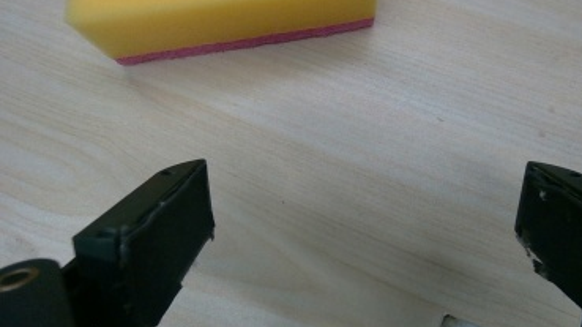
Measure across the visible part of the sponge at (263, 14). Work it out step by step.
Actual size ≈ 10.9 cm
Edge pixels: (67, 14), (374, 14)
Apparent size = 374 - 67 = 307 px
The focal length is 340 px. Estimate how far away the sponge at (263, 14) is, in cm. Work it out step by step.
Distance from the camera = focal length * actual size / apparent size = 340 * 10.9 / 307 = 12.1 cm
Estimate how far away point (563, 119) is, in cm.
13.4
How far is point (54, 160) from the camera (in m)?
0.137
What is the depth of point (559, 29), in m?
0.144
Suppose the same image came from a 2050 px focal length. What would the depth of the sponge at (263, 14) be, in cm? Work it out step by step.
Distance from the camera = focal length * actual size / apparent size = 2050 * 10.9 / 307 = 72.8 cm
